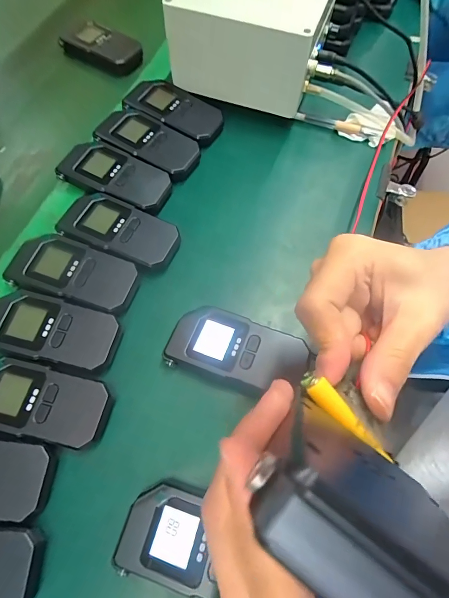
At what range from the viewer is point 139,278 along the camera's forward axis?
32.1cm

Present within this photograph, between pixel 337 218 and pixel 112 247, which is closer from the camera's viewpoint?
pixel 112 247

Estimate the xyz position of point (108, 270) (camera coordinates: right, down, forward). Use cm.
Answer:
(-11.0, -2.7, 32.3)

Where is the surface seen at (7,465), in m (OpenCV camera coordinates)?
(-0.165, 0.126, 0.257)

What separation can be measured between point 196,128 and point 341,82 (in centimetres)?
17.9

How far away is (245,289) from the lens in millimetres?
338

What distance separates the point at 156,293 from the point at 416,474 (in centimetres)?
25.8

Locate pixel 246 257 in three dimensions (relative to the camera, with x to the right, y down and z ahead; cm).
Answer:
(2.4, -4.4, 35.8)

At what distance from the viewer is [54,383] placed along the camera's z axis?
0.28m

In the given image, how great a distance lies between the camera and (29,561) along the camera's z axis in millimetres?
235

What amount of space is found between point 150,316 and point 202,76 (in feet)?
0.98

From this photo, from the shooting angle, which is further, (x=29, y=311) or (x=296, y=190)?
(x=296, y=190)

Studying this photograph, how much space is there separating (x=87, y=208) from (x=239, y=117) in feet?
0.70

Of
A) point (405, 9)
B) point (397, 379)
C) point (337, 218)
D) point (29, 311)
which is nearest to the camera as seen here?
point (397, 379)

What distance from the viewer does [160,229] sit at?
1.126ft

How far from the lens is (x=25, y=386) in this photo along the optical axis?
0.28 meters

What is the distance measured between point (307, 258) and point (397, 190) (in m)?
0.15

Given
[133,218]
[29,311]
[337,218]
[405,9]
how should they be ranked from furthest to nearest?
[405,9] → [337,218] → [133,218] → [29,311]

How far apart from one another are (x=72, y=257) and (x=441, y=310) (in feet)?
0.99

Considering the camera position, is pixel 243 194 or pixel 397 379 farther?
pixel 243 194

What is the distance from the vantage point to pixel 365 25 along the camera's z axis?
48.2 centimetres

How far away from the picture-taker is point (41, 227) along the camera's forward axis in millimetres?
360

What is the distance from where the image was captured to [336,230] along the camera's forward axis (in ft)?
1.23
